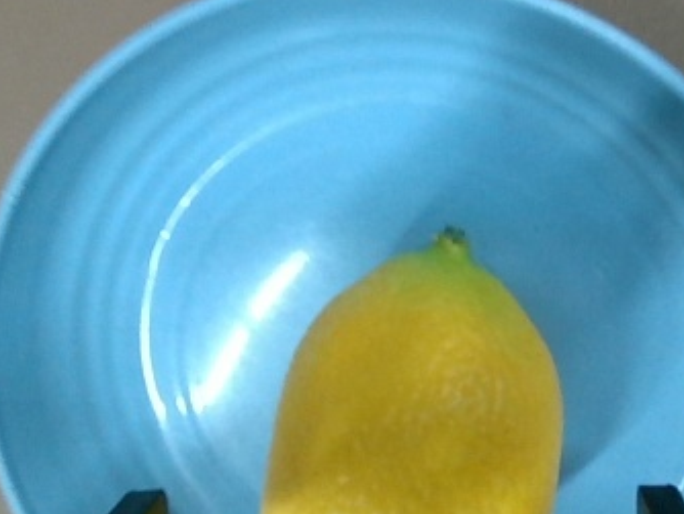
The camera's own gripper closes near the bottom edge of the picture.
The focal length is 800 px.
The separation between the fingertips and the blue plate at (82, 250) measures 0.10 metres.
The depth of the lemon at (414, 459) is 0.14 metres.
The sideways and vertical offset from the gripper's axis to the lemon at (414, 459) is 0.00 metres right and 0.02 metres up.
